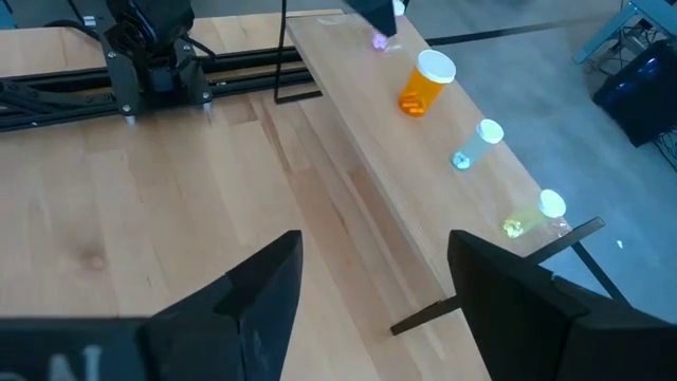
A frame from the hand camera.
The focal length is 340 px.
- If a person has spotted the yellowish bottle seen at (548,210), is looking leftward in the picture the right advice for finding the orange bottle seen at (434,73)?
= yes
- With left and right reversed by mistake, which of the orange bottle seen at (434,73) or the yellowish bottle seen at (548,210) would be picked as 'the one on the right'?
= the orange bottle
